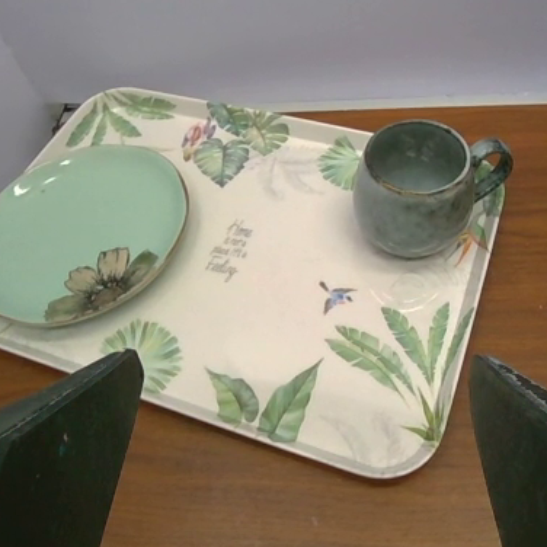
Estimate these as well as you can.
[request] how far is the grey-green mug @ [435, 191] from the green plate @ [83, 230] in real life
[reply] They're about 32 cm apart.
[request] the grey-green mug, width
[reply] It measures about 9 cm.
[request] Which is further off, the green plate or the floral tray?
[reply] I'd go with the green plate.
